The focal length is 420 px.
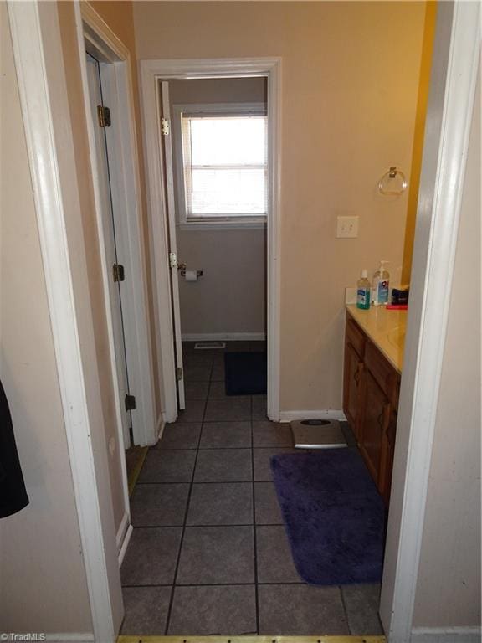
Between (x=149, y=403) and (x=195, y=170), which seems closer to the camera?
(x=149, y=403)

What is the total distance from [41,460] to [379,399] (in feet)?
4.66

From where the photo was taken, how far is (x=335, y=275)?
8.38ft

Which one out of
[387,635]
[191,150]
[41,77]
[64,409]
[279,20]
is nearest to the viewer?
[41,77]

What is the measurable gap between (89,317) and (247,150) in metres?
3.21

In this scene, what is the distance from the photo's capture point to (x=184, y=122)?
152 inches

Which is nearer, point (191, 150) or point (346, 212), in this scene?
point (346, 212)

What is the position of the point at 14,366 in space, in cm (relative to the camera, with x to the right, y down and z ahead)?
(-61, 12, 112)

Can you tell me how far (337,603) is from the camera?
155 cm

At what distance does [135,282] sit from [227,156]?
218cm

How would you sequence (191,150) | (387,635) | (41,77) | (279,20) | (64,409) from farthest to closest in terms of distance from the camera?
1. (191,150)
2. (279,20)
3. (387,635)
4. (64,409)
5. (41,77)

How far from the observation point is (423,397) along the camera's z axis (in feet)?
3.69

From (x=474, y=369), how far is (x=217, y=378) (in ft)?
8.52

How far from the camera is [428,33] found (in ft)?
7.27

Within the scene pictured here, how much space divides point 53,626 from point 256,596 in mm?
705

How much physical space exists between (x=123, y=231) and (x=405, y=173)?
163cm

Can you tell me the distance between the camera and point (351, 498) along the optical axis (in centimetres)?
208

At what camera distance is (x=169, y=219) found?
2633 mm

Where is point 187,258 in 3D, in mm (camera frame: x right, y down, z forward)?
(-543, -636, 4203)

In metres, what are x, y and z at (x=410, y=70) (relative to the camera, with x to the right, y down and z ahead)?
(0.91, -1.35, 2.25)

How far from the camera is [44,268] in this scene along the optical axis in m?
1.05

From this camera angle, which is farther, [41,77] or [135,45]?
[135,45]

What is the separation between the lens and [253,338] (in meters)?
4.42
